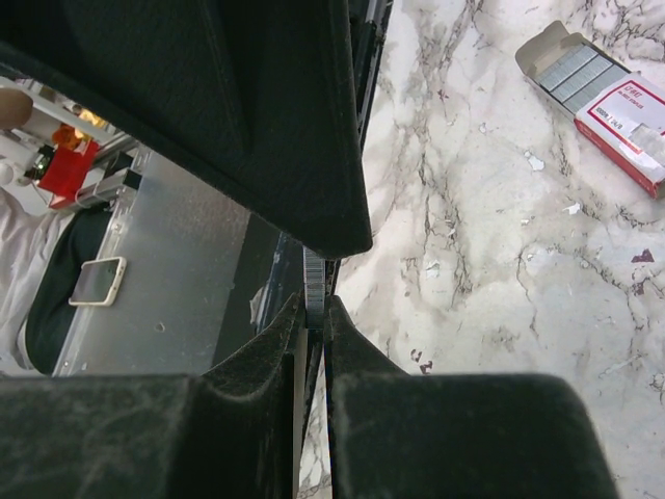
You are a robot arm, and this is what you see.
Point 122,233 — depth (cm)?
71.6cm.
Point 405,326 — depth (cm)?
28.6cm.
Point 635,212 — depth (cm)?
21.9cm.
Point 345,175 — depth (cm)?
8.9cm.
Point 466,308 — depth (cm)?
26.2cm.
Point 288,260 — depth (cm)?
39.2cm.
